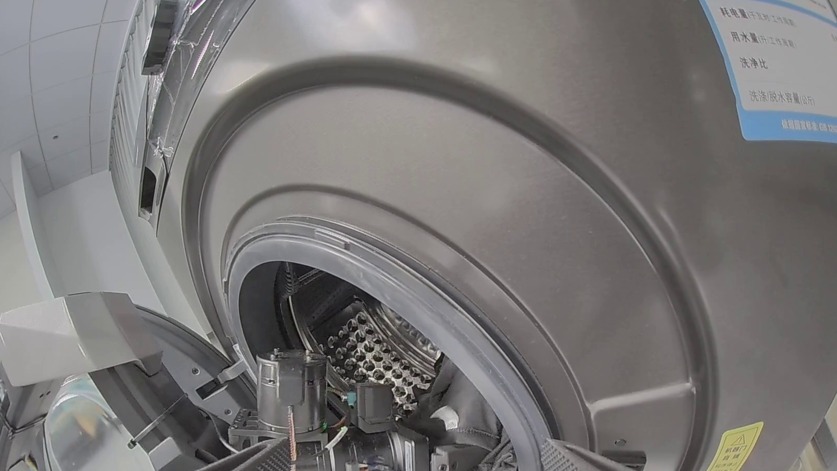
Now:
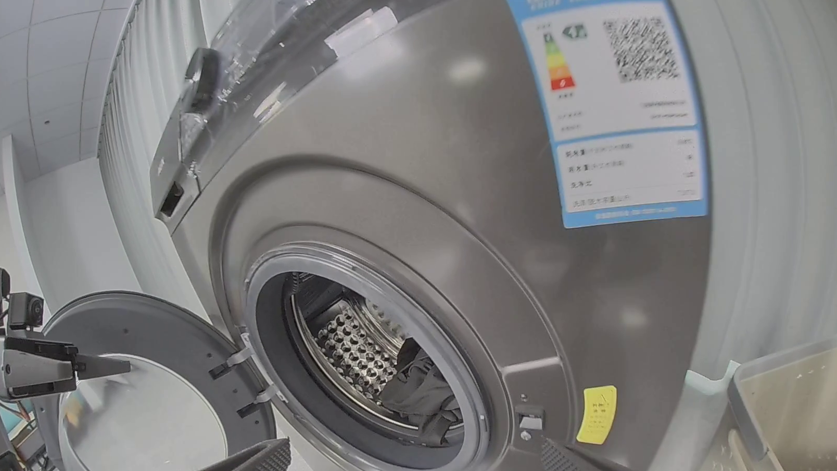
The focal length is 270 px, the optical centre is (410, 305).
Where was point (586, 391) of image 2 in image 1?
[726, 434]
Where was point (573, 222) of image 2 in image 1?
[753, 128]
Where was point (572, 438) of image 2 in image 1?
out of view
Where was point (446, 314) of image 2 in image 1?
[506, 316]
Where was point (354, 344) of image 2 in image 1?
[368, 352]
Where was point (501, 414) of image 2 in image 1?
hidden
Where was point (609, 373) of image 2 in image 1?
[759, 402]
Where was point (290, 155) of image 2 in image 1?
[250, 82]
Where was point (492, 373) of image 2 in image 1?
[575, 409]
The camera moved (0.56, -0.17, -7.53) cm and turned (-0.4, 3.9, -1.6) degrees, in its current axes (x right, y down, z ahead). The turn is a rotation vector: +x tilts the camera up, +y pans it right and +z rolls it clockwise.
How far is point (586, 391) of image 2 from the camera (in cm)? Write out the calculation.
Same point in image 1: (726, 434)
Lens distortion: too large to triangulate
Depth ~ 14.2 cm
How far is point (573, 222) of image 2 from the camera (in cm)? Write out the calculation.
Same point in image 1: (753, 128)
Lens distortion: too large to triangulate
Depth ~ 10.6 cm
